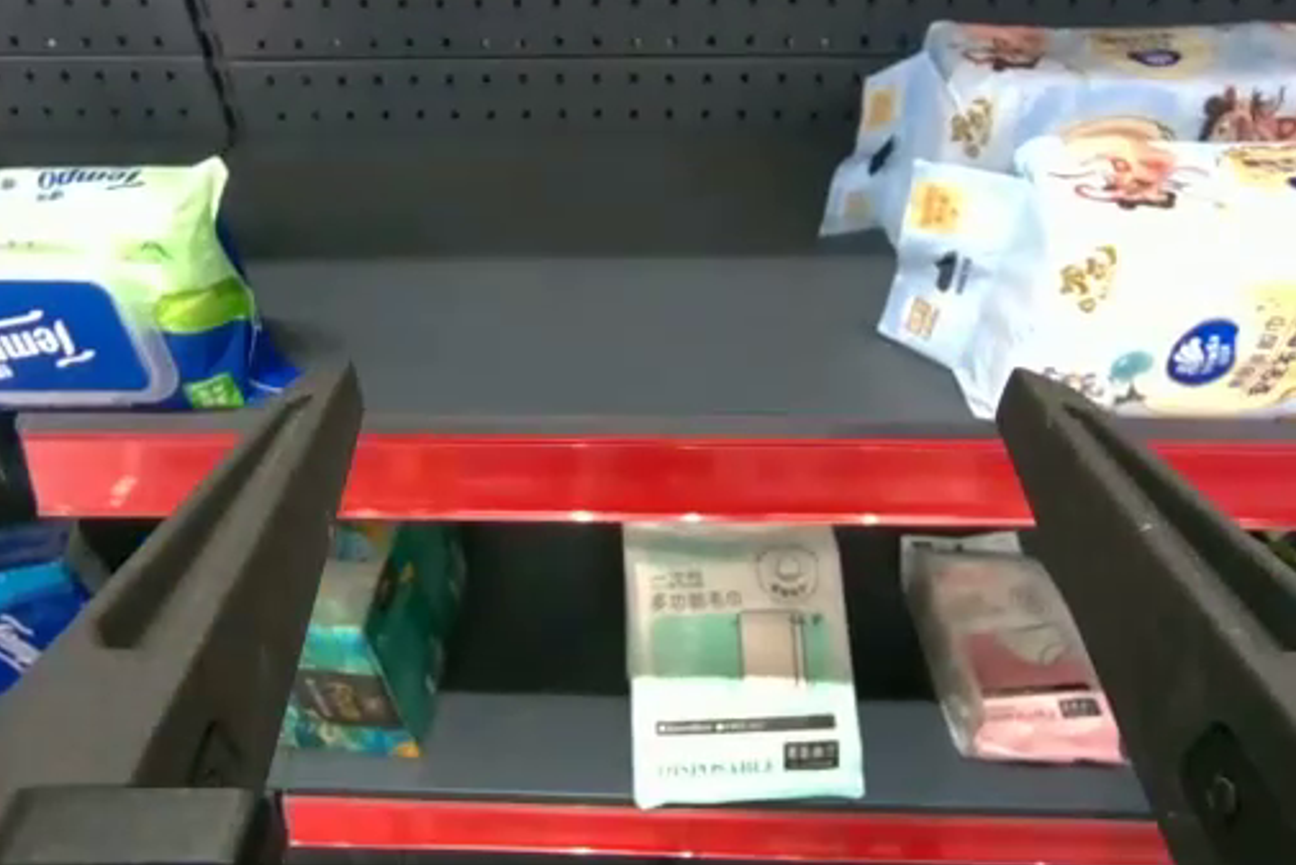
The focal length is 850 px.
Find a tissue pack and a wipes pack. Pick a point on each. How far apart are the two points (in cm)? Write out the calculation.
Tissue pack: at (1202, 278), depth ≈ 29.6 cm
Wipes pack: at (21, 288), depth ≈ 33.7 cm
Gap in the image plane ≈ 44.5 cm
Depth gap = 33.7 - 29.6 = 4.1 cm
Distance = √(gap in the image plane² + depth gap²) = √(44.5² + 4.1²) = 44.7 cm
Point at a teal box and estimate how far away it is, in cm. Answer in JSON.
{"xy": [393, 576], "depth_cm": 60.2}
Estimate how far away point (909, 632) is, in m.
0.751
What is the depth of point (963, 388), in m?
0.381
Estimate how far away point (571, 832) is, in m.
0.654
